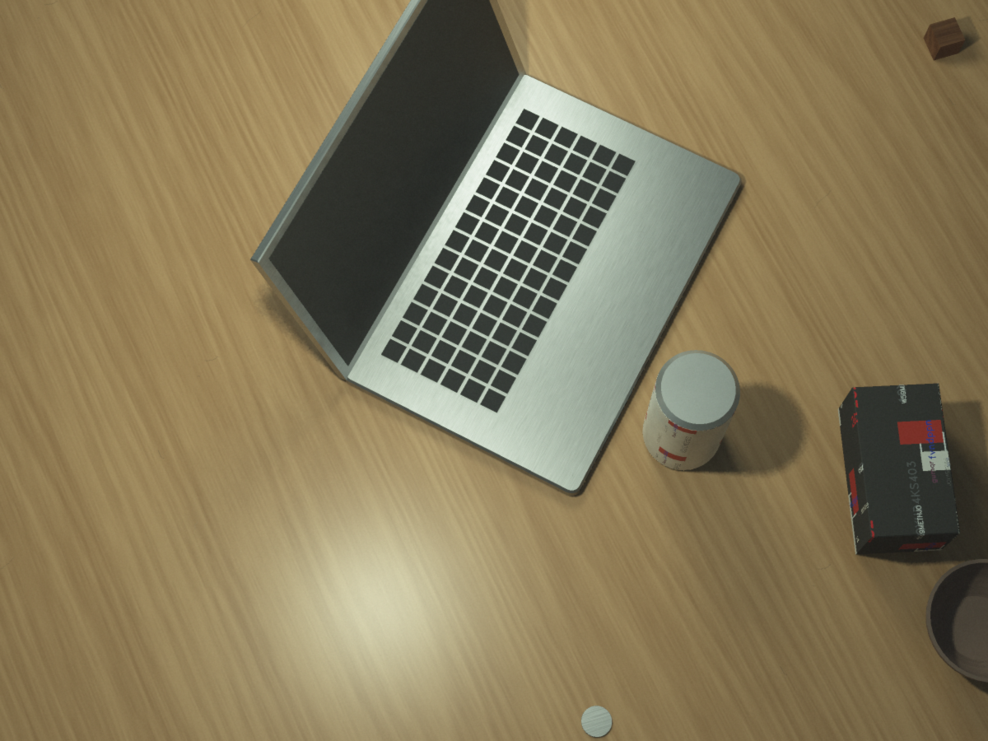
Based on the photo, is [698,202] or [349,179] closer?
[349,179]

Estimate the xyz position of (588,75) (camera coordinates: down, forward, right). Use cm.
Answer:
(-26.8, 154.6, 8.6)

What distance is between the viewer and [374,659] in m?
1.374

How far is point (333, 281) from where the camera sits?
136.6 centimetres

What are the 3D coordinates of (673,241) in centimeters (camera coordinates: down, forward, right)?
(-11.2, 148.0, 15.6)

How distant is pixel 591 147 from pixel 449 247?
157 mm

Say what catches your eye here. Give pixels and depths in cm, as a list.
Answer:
- can [690,409]: 131.5 cm
- box [897,468]: 136.3 cm

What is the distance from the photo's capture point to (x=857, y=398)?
138.3cm

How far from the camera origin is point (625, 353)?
4.746 feet

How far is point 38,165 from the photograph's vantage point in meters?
1.515

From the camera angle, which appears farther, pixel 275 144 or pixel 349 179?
pixel 275 144

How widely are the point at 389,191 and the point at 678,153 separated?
0.909 ft

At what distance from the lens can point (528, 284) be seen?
146.6 cm

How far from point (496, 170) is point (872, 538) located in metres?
0.455

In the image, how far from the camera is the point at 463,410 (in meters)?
1.430

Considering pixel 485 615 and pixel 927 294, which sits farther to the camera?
pixel 927 294

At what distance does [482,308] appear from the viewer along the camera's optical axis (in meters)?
1.459

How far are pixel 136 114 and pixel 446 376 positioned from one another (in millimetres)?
379
